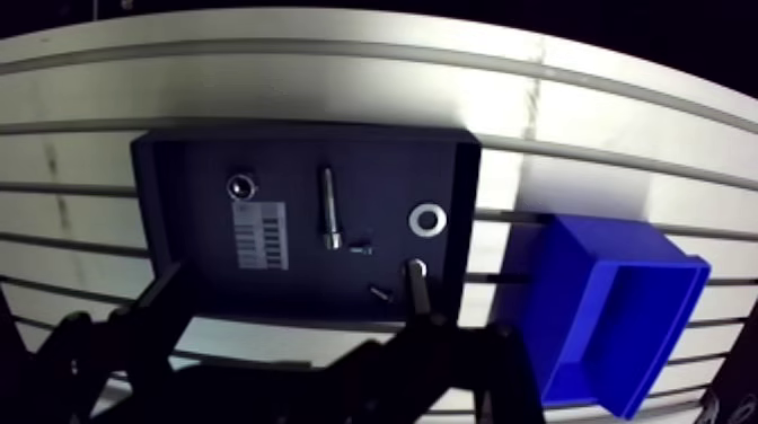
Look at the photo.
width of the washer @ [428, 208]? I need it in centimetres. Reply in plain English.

The estimated width of the washer @ [428, 208] is 2.4cm.

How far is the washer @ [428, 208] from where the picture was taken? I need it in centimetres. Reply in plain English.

The camera sees the washer @ [428, 208] at a depth of 27.3cm.

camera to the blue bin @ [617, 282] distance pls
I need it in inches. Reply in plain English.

The camera is separated from the blue bin @ [617, 282] by 12.2in.

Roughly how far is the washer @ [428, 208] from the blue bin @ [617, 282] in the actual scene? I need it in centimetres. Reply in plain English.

A straight line from the washer @ [428, 208] to the blue bin @ [617, 282] would be 17.7cm long.

